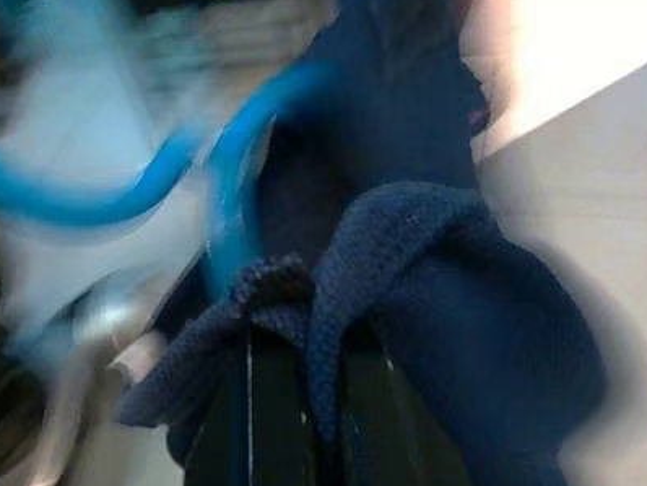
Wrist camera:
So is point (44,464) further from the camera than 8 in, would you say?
yes
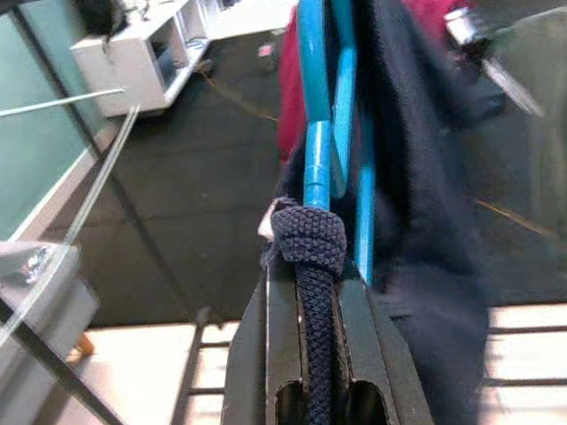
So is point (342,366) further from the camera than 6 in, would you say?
no
